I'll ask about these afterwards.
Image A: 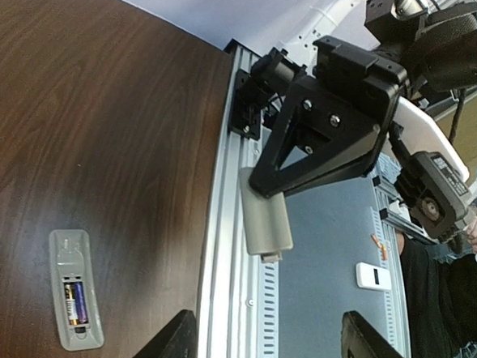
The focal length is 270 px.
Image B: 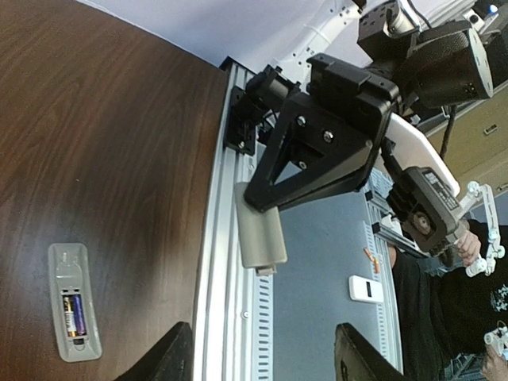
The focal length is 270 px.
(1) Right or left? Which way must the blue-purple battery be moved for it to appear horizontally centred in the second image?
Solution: Right.
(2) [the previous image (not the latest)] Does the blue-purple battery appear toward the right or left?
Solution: Left.
